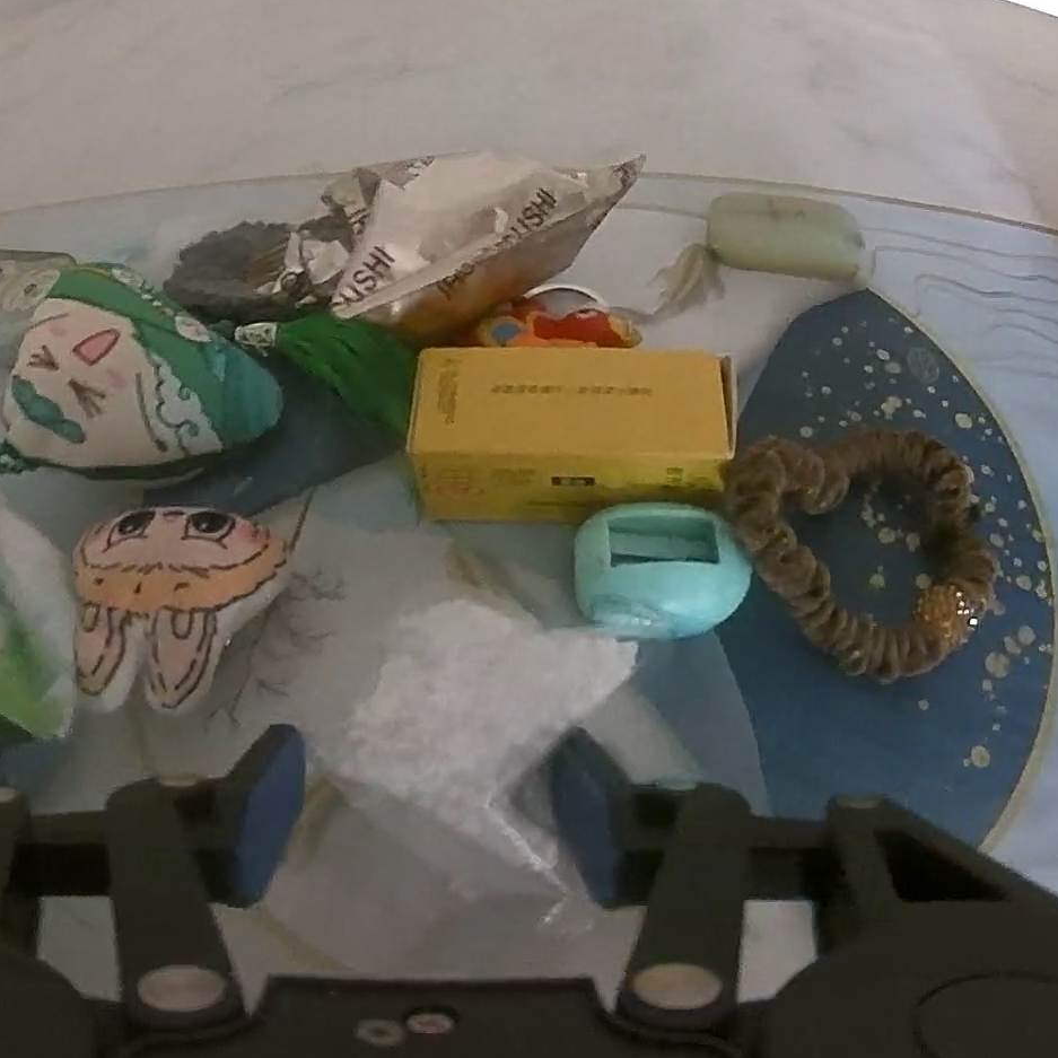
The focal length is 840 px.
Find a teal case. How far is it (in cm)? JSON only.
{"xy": [661, 571], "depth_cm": 17.0}
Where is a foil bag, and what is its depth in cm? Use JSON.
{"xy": [452, 233], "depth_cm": 20.2}
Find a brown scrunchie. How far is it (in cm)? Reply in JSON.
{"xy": [864, 560], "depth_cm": 18.6}
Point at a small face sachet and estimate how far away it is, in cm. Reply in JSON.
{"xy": [169, 594], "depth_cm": 17.4}
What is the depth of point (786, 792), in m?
0.16
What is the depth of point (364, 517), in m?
0.21
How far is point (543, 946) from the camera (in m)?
0.15
